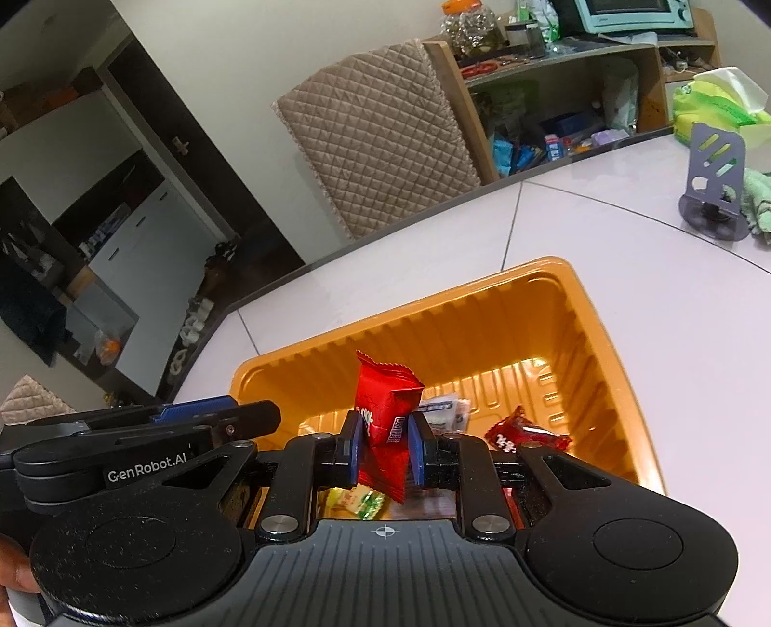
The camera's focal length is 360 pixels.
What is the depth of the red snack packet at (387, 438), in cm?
15.1
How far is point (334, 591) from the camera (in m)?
0.042
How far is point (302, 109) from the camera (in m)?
0.816
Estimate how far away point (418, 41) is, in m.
0.695
